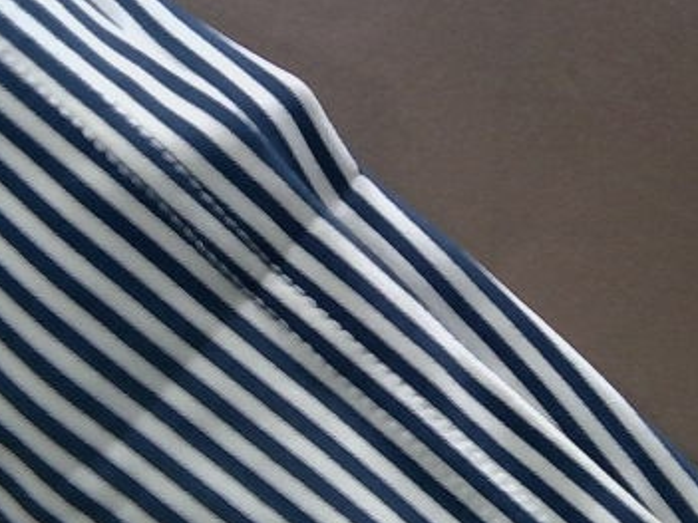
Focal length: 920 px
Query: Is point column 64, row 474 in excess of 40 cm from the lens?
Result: no
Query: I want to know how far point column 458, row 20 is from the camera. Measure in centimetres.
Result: 17.3 cm
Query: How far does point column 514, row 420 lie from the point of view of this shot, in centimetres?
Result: 15.7 cm
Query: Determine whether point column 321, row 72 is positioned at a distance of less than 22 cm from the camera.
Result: yes
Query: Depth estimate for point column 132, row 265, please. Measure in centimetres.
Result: 15.6 cm
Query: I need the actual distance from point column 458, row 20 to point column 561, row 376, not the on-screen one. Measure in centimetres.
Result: 6.8 cm
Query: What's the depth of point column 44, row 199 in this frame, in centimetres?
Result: 15.7 cm
